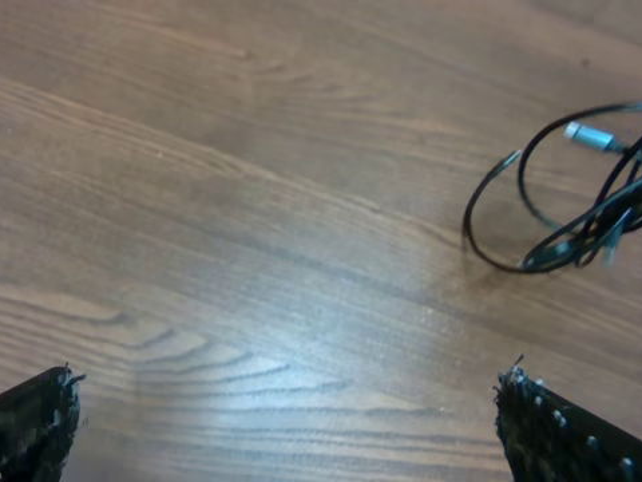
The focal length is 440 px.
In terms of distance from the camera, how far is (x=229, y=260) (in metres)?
0.357

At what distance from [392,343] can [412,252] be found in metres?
0.087

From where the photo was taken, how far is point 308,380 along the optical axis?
1.114 ft

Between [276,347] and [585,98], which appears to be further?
[585,98]

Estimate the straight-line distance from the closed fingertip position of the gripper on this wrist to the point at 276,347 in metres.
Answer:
0.254

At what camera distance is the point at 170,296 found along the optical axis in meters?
0.334

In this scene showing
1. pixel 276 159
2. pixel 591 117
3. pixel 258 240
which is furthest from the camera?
pixel 591 117

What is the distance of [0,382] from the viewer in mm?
285

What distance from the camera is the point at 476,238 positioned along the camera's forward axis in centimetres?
42.8

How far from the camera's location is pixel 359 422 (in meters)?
0.339

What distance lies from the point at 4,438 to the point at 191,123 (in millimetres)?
360

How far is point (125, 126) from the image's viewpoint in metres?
0.375

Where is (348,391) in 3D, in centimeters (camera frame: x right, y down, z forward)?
(2.1, 11.9, 34.5)

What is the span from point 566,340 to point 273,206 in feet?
0.974

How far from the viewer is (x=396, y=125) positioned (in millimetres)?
453

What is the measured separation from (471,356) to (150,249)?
0.937 feet

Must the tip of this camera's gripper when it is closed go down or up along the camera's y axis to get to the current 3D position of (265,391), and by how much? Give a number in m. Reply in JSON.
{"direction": "down", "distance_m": 0.081}

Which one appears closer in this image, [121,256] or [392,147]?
[121,256]

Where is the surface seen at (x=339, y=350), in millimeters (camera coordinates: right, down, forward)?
(14, 88, 354)

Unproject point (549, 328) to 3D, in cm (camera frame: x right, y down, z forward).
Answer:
(21.0, 8.1, 41.3)

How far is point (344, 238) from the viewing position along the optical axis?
0.391 m

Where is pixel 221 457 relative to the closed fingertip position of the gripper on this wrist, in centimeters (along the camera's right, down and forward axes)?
(-6.5, 12.0, 21.0)

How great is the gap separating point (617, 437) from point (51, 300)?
346 millimetres

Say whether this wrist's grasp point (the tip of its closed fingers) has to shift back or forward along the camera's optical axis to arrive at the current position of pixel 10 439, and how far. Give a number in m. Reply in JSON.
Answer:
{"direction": "back", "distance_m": 0.025}

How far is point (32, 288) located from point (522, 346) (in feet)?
1.343

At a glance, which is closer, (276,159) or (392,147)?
(276,159)

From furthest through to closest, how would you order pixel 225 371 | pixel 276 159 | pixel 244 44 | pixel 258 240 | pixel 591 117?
pixel 591 117
pixel 244 44
pixel 276 159
pixel 258 240
pixel 225 371
